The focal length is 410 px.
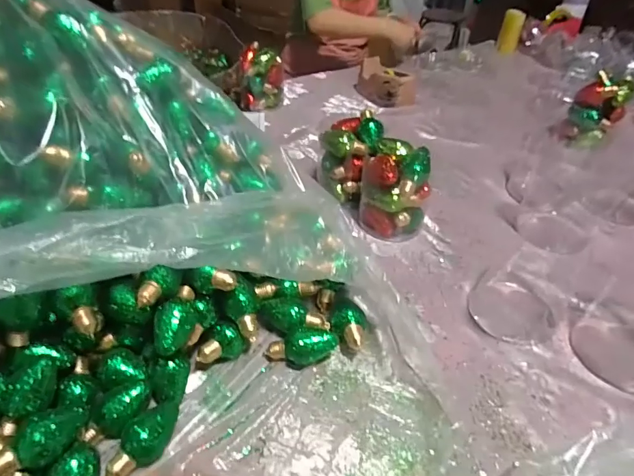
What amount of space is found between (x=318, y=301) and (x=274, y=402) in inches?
6.81

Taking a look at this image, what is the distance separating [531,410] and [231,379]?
0.392 m

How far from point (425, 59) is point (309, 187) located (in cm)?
111.5

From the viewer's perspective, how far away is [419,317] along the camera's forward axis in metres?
0.657

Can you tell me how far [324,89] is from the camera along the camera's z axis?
52.06 inches

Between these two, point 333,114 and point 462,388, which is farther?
point 333,114

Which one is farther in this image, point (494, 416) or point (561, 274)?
point (561, 274)

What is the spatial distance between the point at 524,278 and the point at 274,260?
44.4 centimetres

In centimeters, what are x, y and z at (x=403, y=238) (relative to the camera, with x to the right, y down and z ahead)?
(16.5, 0.1, 81.3)

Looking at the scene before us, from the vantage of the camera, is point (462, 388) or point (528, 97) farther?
point (528, 97)

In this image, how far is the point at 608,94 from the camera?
3.126 feet

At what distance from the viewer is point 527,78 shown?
1.399 metres

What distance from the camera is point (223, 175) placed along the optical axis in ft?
2.038

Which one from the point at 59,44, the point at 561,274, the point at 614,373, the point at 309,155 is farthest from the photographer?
the point at 309,155

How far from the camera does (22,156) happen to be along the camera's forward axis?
16.82 inches

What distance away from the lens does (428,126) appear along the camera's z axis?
1.157m

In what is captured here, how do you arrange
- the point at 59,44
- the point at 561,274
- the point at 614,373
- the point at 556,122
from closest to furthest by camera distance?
the point at 59,44 → the point at 614,373 → the point at 561,274 → the point at 556,122

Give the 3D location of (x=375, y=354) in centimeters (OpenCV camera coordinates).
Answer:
(8.3, 16.8, 60.0)

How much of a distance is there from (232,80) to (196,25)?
2.088 feet

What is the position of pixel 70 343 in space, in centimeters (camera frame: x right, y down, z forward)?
(-31.0, 13.2, 49.4)

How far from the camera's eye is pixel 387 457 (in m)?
0.495

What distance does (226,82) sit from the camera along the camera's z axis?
4.353 ft

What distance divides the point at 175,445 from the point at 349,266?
31.4 cm
